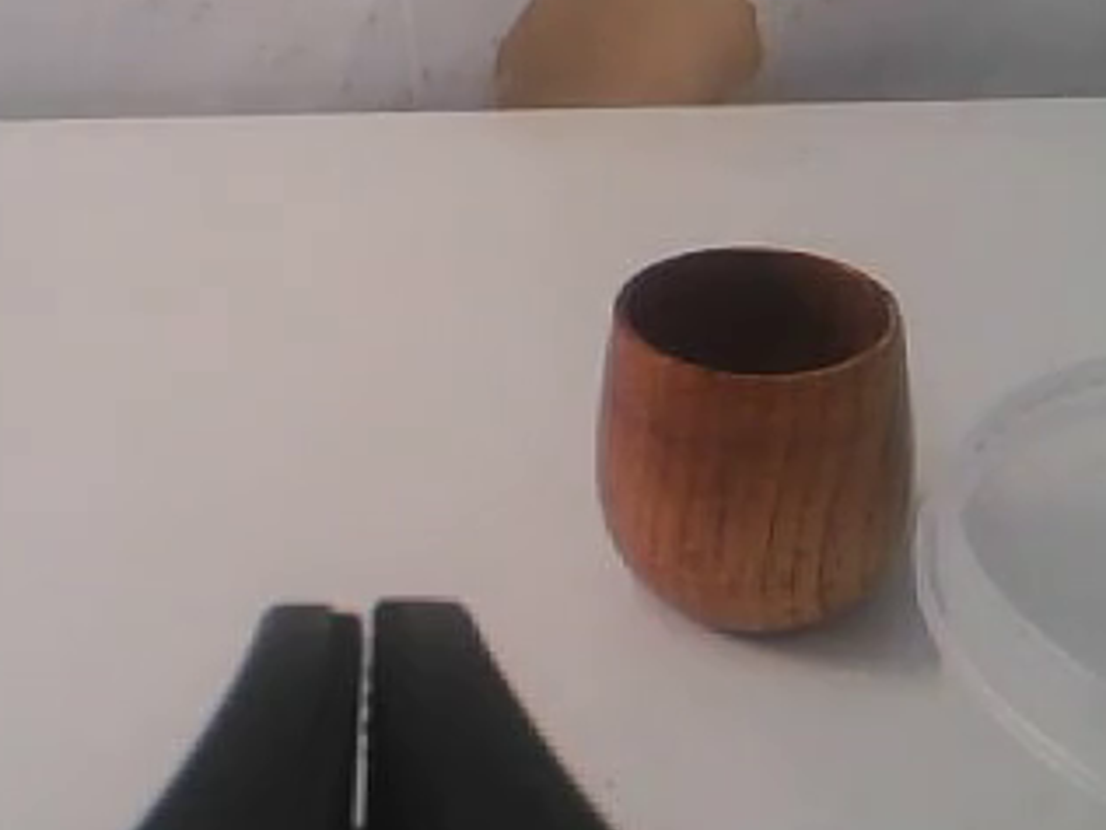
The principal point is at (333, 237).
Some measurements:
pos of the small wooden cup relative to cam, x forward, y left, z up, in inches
(15.0, -3.7, -1.8)
